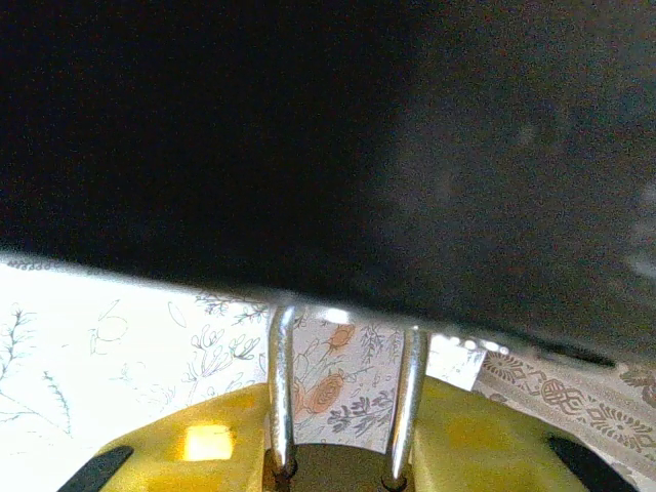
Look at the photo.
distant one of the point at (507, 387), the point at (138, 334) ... The point at (507, 387).
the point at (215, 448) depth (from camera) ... 2.8 inches.
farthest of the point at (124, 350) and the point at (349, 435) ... The point at (349, 435).
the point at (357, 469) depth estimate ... 2.9 inches.
